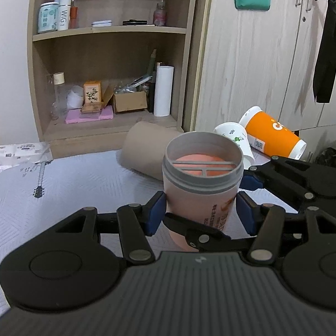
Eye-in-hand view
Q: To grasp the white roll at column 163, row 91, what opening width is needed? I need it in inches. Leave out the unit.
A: 2.4
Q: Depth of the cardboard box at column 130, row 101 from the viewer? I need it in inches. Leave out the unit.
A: 27.4
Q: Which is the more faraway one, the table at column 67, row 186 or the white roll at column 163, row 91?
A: white roll
